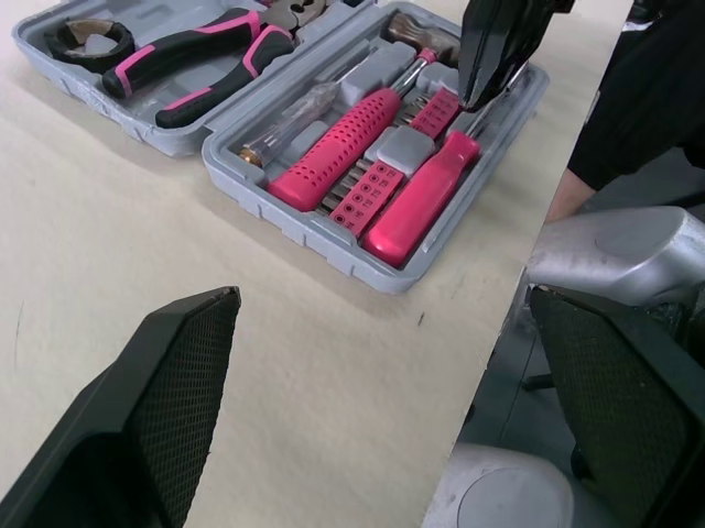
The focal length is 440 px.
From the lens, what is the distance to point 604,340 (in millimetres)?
74

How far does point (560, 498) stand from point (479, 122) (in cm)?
21.4

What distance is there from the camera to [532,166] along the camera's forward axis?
25.8cm

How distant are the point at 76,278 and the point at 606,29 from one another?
43.5cm

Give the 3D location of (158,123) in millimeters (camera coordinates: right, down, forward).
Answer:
(-96, -71, 208)

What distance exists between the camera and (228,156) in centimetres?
19.9

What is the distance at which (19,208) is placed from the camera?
19.0 cm

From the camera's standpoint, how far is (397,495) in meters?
0.16

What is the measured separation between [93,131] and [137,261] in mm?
85

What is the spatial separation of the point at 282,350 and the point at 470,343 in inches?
3.26

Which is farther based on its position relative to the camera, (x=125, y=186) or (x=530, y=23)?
(x=125, y=186)

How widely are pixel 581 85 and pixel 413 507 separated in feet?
1.02

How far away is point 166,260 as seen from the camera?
18.8 cm

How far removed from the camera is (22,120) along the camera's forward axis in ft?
0.70

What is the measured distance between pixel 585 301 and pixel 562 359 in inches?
0.54

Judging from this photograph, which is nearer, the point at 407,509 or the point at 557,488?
the point at 407,509

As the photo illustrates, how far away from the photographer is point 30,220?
188mm

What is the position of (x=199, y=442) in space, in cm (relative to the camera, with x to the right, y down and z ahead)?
(-2.9, 3.2, 7.9)

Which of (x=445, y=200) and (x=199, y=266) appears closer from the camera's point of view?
(x=199, y=266)

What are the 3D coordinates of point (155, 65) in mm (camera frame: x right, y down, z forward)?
(-106, -109, 225)

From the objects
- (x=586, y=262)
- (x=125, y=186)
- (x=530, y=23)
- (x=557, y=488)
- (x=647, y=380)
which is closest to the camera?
(x=647, y=380)

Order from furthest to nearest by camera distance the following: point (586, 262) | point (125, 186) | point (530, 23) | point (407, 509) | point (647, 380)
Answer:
point (586, 262) → point (125, 186) → point (530, 23) → point (407, 509) → point (647, 380)

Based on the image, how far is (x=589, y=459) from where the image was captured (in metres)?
0.08
